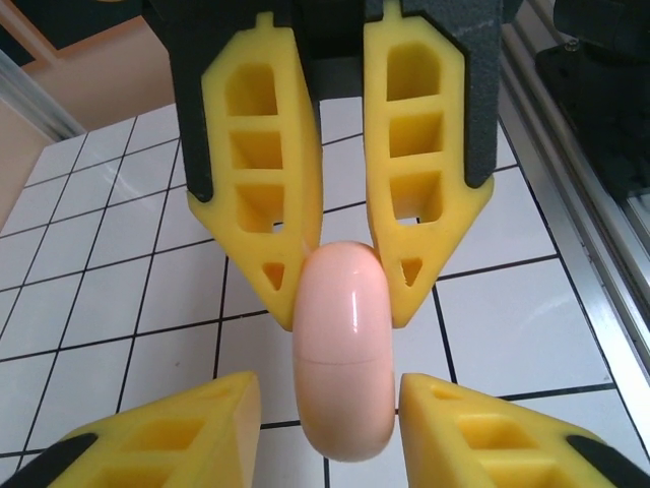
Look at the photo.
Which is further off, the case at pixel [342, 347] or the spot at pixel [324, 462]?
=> The spot at pixel [324, 462], it's more distant.
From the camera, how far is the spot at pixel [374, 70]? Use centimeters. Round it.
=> Roughly 8 cm from the viewpoint.
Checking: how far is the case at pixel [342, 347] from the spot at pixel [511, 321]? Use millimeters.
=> Approximately 263 mm.
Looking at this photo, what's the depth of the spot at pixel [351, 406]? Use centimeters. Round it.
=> 8 cm, roughly.
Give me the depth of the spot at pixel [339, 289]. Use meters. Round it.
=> Maybe 0.08 m.
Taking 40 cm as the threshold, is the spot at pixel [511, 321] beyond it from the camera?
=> No
